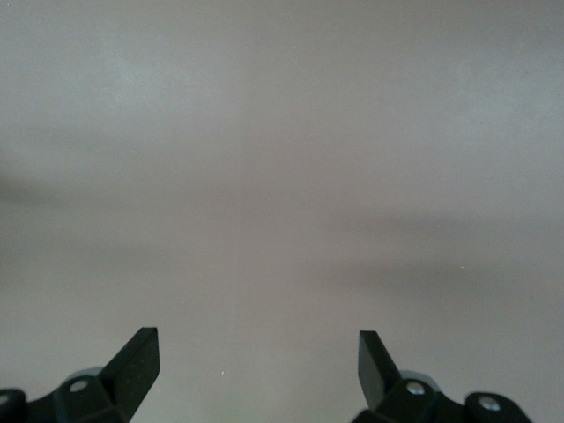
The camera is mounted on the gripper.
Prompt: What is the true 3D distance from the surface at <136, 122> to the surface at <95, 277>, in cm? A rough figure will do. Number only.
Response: 26

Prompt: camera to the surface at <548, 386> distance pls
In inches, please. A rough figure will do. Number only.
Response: 22

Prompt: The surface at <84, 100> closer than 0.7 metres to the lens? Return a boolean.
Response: true

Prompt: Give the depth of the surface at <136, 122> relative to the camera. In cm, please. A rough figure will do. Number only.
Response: 49

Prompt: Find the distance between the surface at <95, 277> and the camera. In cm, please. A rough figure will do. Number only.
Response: 54

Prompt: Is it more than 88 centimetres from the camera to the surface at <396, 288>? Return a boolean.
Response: false

